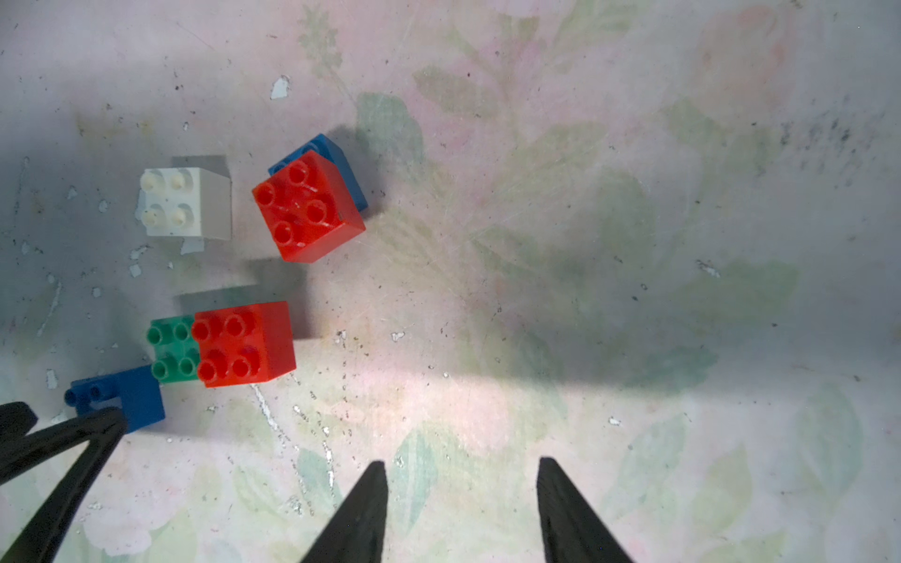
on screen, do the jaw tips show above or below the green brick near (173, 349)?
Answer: In the image, the jaw tips are below the green brick near (173, 349).
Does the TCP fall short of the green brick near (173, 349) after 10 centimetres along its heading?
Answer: no
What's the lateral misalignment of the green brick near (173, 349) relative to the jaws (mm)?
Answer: Around 146 millimetres to the left.
